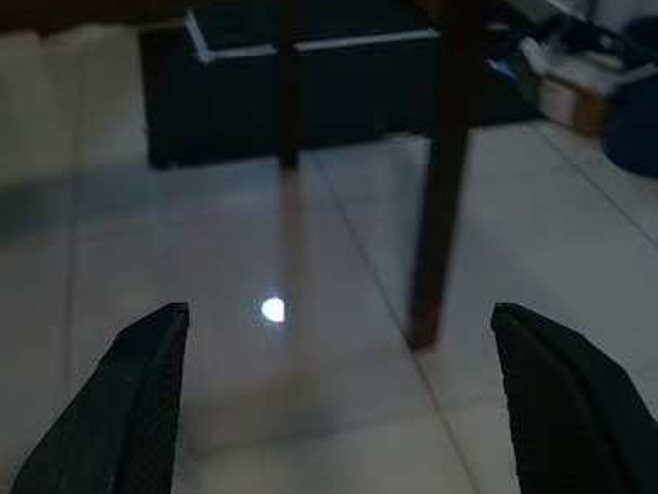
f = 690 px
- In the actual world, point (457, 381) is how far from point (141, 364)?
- 106.7 cm.
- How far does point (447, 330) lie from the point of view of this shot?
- 119.4 cm.
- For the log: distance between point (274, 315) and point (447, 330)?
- 29.6 cm.
